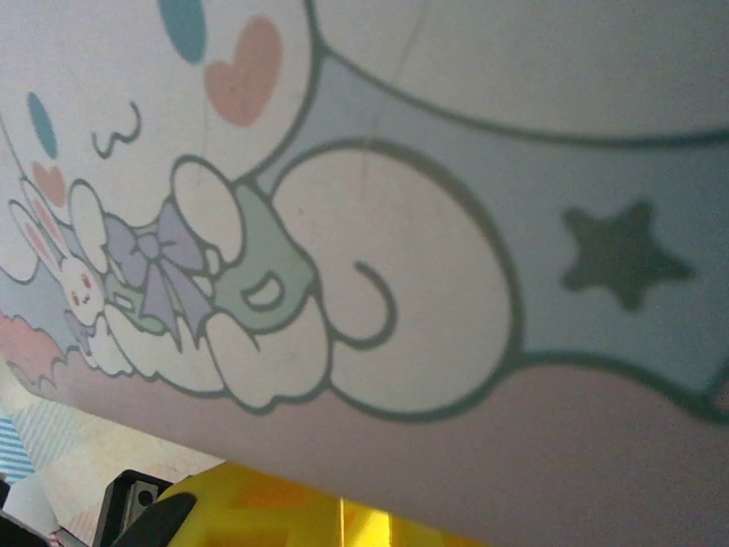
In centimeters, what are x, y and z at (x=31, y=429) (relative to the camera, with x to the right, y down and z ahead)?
(-36.9, 17.3, 49.8)

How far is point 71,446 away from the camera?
417 mm

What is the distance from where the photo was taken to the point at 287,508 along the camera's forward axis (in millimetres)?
59

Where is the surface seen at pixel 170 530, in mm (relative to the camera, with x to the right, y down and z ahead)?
(-24, 32, 56)

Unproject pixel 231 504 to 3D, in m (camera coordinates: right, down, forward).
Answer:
(-0.017, 0.031, 0.061)

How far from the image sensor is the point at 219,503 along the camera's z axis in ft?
0.200

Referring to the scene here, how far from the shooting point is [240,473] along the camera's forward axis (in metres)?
0.069

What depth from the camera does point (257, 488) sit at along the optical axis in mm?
65

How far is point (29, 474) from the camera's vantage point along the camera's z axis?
60.4 centimetres

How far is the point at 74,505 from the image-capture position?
48.3 centimetres

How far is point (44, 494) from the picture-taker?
0.613 metres

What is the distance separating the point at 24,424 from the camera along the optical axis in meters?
0.513
